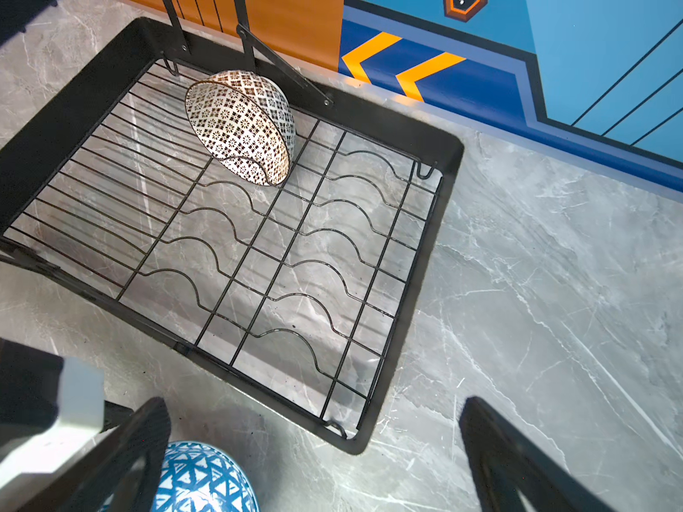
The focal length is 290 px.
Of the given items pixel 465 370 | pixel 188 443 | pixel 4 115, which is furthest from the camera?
pixel 4 115

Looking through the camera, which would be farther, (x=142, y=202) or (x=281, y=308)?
(x=142, y=202)

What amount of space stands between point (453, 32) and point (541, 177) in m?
0.197

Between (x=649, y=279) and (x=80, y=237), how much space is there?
0.630m

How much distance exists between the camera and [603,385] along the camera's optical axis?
0.304m

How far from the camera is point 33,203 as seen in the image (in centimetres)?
30.1

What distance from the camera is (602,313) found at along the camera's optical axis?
0.328 metres

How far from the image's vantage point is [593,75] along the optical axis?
33.5 cm

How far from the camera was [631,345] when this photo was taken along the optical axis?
32.0cm

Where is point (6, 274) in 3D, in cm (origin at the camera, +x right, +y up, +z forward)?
(-35.7, -1.9, 27.9)

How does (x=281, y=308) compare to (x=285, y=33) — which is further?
(x=285, y=33)

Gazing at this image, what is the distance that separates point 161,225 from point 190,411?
186 mm

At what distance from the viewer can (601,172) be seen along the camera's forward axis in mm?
392

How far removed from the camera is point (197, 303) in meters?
0.284

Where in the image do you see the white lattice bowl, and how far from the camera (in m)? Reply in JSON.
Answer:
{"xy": [241, 126], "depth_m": 0.317}

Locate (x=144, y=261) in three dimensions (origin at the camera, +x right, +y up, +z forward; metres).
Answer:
(-0.212, -0.006, 0.292)

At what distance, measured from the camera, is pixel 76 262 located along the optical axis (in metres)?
0.287

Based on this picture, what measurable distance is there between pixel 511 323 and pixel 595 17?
291 millimetres

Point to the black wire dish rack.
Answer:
(44, 146)
